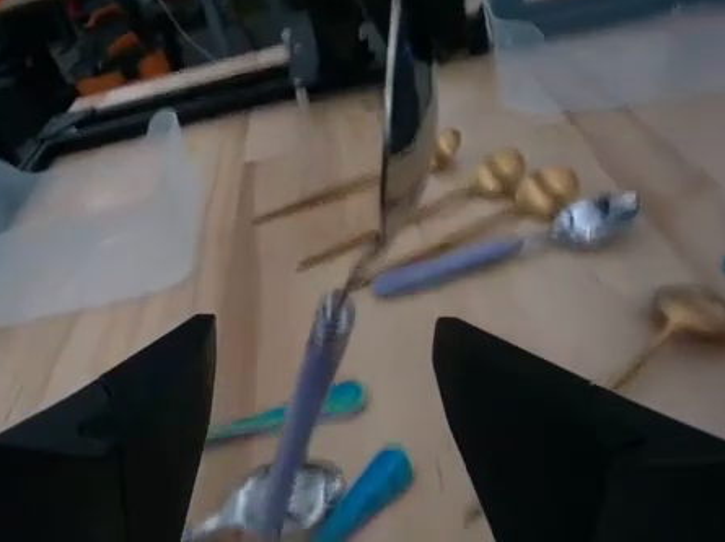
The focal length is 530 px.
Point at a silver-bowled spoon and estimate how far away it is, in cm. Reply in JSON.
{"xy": [593, 222], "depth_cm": 31.3}
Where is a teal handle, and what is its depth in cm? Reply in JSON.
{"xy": [346, 396], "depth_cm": 27.8}
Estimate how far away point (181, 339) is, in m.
0.091
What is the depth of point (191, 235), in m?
0.402
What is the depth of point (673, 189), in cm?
33.6
